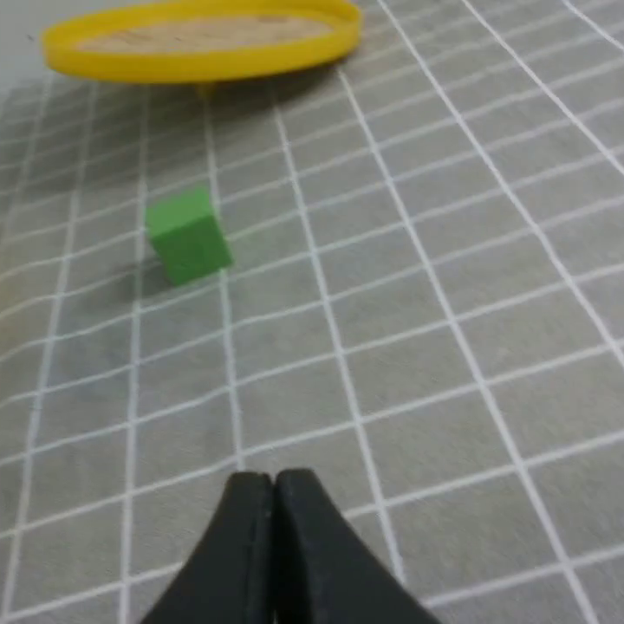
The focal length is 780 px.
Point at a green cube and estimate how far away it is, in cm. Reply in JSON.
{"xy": [182, 224], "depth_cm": 40.6}
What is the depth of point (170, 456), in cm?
33.5
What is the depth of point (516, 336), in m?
0.319
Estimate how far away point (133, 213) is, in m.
0.506
